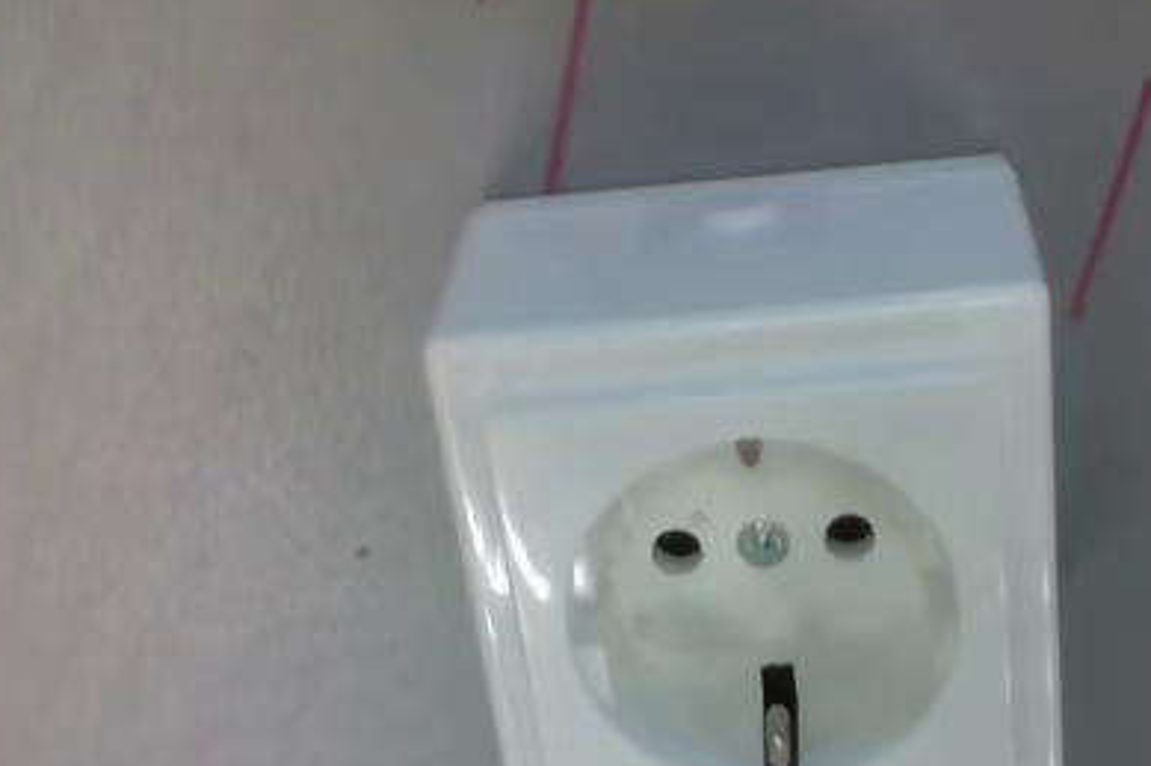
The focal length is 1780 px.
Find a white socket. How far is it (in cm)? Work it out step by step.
Pixel: (747, 415)
Edges: (463, 537), (1052, 481)
Span in pixels = √((1052 - 463)² + (537 - 481)²) = 592 px
True span ≈ 5.9 cm
Depth = focal length · true span / span in pixels = 1780 · 5.9 / 592 = 17.7 cm
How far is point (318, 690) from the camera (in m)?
0.246
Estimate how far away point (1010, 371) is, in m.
0.172
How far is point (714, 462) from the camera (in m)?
0.188
